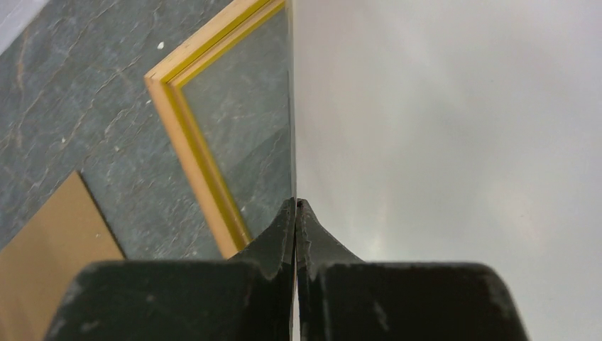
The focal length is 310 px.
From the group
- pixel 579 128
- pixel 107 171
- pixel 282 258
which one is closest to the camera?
pixel 282 258

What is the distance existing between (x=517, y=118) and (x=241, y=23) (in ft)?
0.712

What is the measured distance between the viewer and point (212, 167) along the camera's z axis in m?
0.264

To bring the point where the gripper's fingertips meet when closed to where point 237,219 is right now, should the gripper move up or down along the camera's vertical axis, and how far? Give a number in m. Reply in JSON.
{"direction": "down", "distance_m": 0.023}

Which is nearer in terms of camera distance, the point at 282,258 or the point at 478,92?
the point at 282,258

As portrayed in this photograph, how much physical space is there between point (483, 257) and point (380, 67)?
0.149 m

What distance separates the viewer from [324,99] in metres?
0.240

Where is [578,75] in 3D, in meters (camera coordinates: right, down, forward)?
(0.171, -0.059, 0.186)

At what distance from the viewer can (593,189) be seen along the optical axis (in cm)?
18.2

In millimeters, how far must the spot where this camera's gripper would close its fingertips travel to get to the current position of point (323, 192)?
90

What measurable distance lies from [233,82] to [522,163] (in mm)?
224

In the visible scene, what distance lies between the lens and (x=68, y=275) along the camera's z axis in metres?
0.324

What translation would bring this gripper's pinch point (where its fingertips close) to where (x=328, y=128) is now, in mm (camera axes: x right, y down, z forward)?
(24, -50, 89)

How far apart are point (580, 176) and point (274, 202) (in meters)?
0.203

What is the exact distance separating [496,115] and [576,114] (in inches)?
1.66

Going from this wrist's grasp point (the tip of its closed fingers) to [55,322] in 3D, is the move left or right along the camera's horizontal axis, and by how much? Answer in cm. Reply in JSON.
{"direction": "left", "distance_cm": 2.3}

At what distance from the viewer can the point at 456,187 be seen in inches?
8.17

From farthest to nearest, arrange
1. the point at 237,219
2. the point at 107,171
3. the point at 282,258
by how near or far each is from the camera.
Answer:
the point at 107,171
the point at 237,219
the point at 282,258

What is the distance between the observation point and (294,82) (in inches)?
9.77

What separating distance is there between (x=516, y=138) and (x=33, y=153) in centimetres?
47.1

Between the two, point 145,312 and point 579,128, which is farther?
point 579,128

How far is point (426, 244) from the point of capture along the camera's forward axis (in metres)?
0.212

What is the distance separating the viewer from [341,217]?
23.2 centimetres

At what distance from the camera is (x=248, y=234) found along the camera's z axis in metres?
0.255

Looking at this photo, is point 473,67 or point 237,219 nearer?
point 473,67

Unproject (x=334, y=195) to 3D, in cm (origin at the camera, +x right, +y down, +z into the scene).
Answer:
(2.6, 1.8, 23.4)

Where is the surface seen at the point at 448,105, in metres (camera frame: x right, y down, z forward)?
(0.103, -0.046, 0.211)
